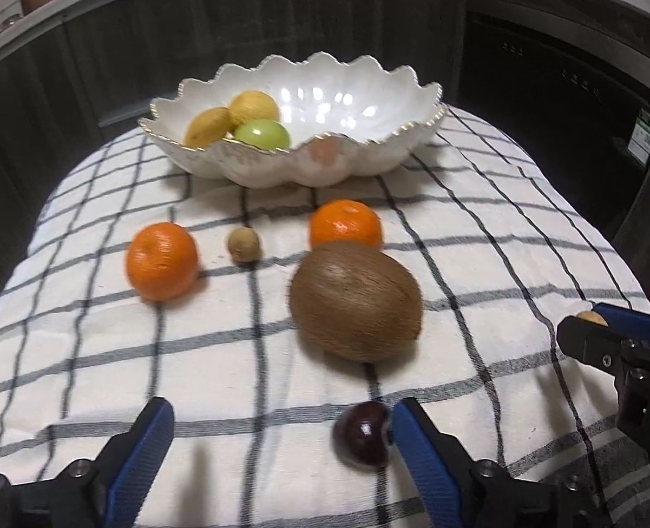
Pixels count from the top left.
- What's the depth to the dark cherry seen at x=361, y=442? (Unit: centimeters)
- Approximately 11.4 cm.
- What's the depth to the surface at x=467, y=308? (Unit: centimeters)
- Approximately 18.8 cm.
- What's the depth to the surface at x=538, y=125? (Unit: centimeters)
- Approximately 55.7 cm.
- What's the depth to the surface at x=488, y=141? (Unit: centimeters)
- Approximately 36.5 cm.
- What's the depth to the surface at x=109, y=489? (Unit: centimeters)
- Approximately 4.9 cm.
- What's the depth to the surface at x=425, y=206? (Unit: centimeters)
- Approximately 25.9 cm.
